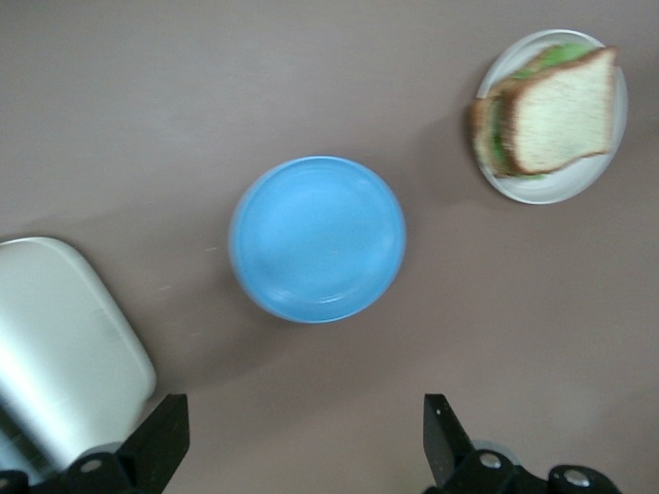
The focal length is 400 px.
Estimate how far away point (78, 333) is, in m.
0.371
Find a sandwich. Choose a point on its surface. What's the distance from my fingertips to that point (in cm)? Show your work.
Where the fingertips would meet: pixel (307, 402), depth: about 16.4 cm
Sandwich: pixel (543, 118), depth: about 42.0 cm
Ahead = object depth - fingertip depth = 42.0 - 16.4 = 25.6 cm
Right of the fingertips: about 23.3 cm
Down from the fingertips: about -20.3 cm
Distance = sqrt(ahead^2 + right^2 + down^2) = sqrt(25.6^2 + 23.3^2 + (-20.3)^2) = 40.1 cm
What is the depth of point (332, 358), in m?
0.536
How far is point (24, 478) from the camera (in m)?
0.098
